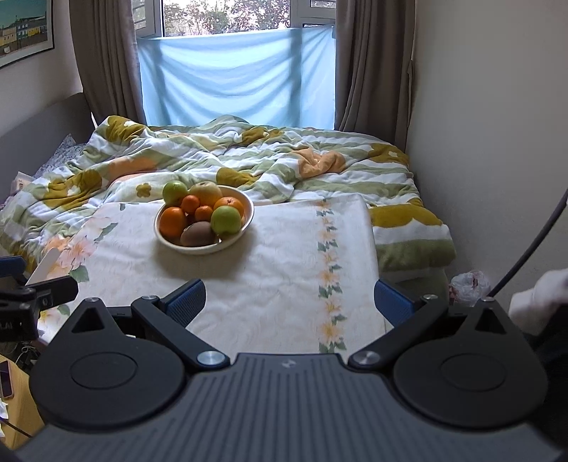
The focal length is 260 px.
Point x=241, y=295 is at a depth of 380 mm.
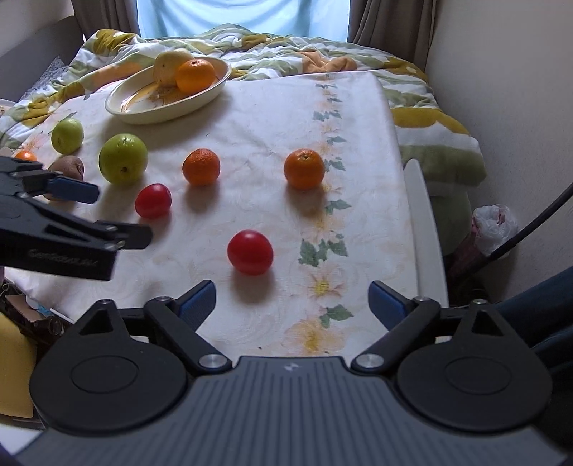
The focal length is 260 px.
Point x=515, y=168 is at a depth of 523 mm.
